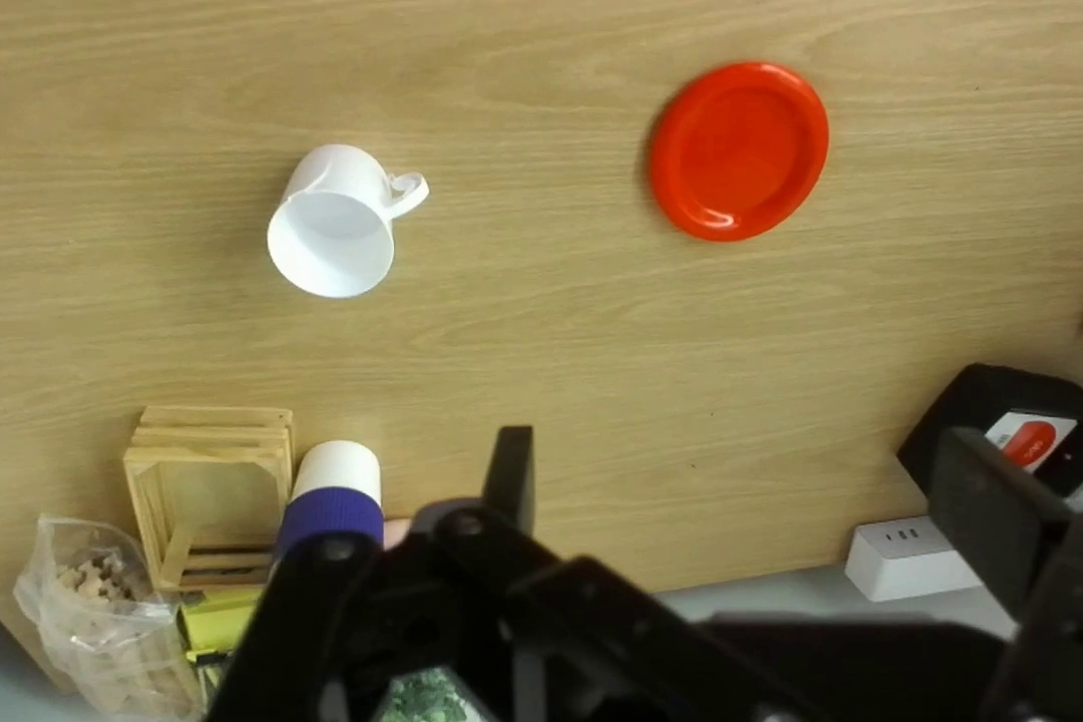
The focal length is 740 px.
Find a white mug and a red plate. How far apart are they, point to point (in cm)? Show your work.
White mug: pixel (335, 215), depth ≈ 44.3 cm
Red plate: pixel (740, 150), depth ≈ 53.5 cm
Offset in the image plane ≈ 26.9 cm
Depth offset = 53.5 - 44.3 = 9.2 cm
Total distance = √(offset in the image plane² + depth offset²) = √(26.9² + 9.2²) = 28.4 cm
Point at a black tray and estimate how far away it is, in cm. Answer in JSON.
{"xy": [1003, 389], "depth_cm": 71.1}
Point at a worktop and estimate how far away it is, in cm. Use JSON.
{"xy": [561, 341], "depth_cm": 61.5}
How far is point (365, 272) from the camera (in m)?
0.461
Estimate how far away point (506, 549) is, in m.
0.109
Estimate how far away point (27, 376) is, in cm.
54.7
